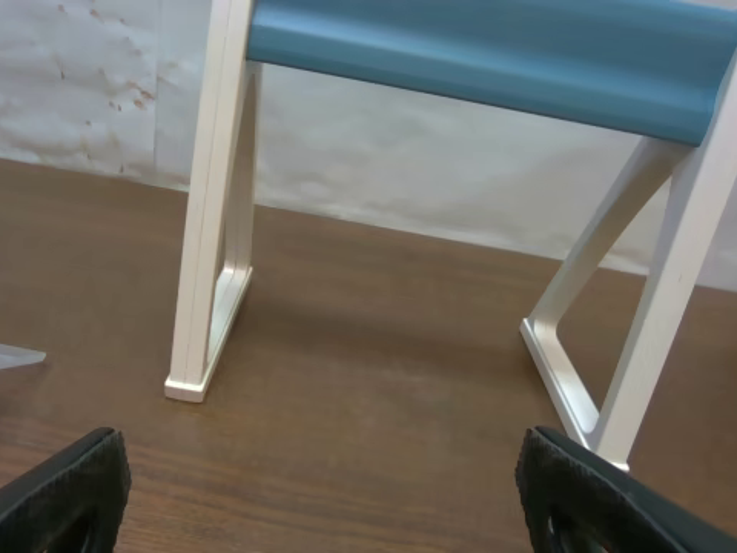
Between the spot at (333, 205) and the spot at (8, 223), which is nearer the lens? That's the spot at (8, 223).
Say the depth of the spot at (100, 288). No need to be exact. It's 401 millimetres away.
Between the spot at (20, 168) and the spot at (146, 320), which is further from where the shot was taken? The farther one is the spot at (20, 168).
the depth at the spot at (524, 413)? No need to be exact. It's about 382 millimetres away.
Does the spot at (341, 240) lie beyond 1000 millimetres of the camera? No.
How far would I have to move to get from the spot at (341, 240) to the spot at (524, 413) in a straight line? No need to be exact. Estimated: 277 millimetres.
What is the direct line distance between the spot at (333, 205) and the spot at (20, 168)? No need to be exact. They're about 377 millimetres apart.
